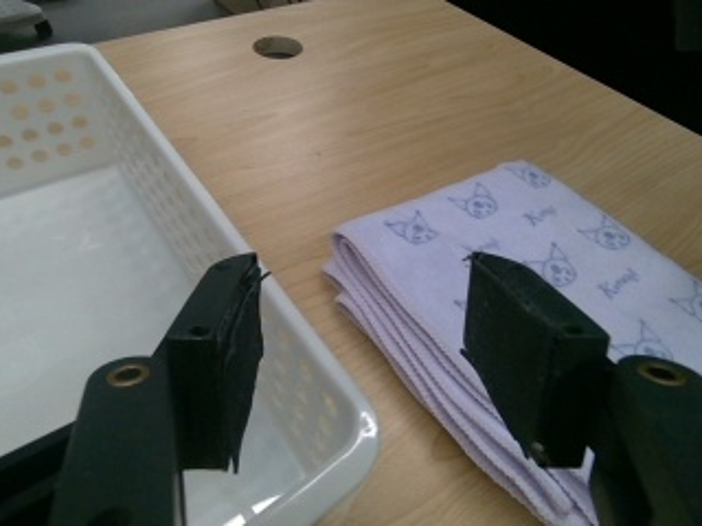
does the surface at 106,38 sit closer to the lens than the towel at pixel 556,250 does No.
What's the range from the camera to the surface at 374,174? Roughly is fine. 35 centimetres.
Please tell me the depth of the surface at 696,229 as seen from the camera. Roughly is fine. 35 centimetres.
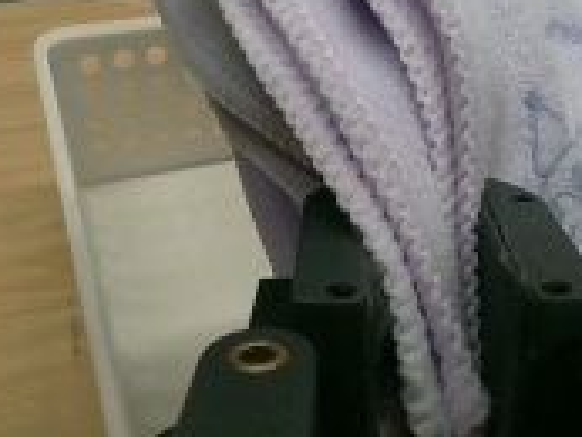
does the surface at 99,173 sit closer to the lens than the surface at 570,307 does No.
What's the range from the camera to the surface at 173,99? Roughly is fine. 36 centimetres.
Please tell me the depth of the surface at 72,317 as seen from the camera. Roughly is fine. 32 centimetres.
